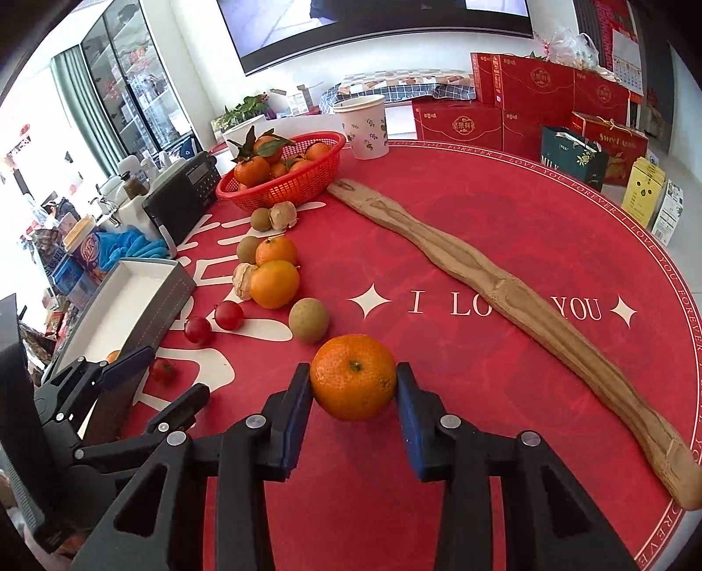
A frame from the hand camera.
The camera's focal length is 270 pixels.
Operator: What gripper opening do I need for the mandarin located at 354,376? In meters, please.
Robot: Around 0.035 m across.
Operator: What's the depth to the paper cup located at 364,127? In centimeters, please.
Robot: 29.7 cm, roughly.
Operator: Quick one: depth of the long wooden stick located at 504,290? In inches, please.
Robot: It's about 5.9 in away.
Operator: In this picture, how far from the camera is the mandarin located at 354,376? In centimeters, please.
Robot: Depth: 10.3 cm.
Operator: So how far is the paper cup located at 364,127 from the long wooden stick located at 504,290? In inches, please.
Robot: About 10.7 in.
